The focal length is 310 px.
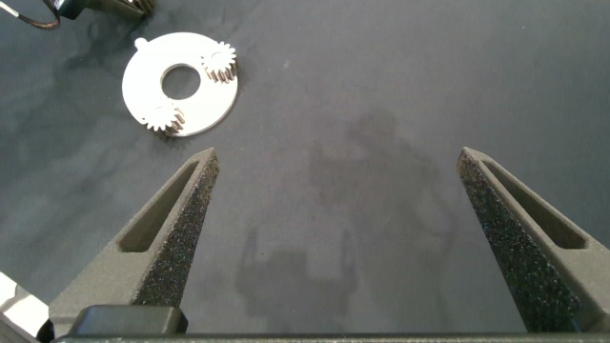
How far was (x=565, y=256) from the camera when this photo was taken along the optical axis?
7.4 centimetres

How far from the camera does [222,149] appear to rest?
14.64 inches

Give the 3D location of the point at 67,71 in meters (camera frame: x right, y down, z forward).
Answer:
(-0.303, -0.125, 0.384)

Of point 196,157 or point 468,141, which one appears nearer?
point 196,157

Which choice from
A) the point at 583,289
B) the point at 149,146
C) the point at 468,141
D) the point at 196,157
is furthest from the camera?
the point at 468,141

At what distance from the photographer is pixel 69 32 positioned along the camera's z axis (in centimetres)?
39.5

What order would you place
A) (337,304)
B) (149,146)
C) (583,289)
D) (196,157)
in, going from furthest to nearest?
(149,146)
(337,304)
(196,157)
(583,289)

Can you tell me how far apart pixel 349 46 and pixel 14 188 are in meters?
0.435

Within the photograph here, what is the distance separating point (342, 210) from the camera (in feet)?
1.193

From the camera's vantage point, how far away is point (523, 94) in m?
0.411

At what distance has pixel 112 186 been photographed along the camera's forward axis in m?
0.355

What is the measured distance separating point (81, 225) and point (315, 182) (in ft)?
0.882

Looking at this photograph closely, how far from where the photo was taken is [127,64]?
39.0 centimetres

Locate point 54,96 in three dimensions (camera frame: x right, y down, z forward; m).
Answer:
(-0.312, -0.092, 0.376)

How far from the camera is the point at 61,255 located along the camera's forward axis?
0.336 metres

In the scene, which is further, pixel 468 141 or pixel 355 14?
pixel 355 14

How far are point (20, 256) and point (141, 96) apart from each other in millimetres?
217

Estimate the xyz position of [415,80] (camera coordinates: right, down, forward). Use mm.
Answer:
(139, -120, 406)

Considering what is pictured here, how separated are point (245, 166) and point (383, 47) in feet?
0.797

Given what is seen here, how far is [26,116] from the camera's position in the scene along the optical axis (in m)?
0.369

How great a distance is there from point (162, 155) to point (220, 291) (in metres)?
0.171

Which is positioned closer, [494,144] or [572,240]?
[572,240]

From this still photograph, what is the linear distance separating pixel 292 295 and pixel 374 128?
8.71 inches
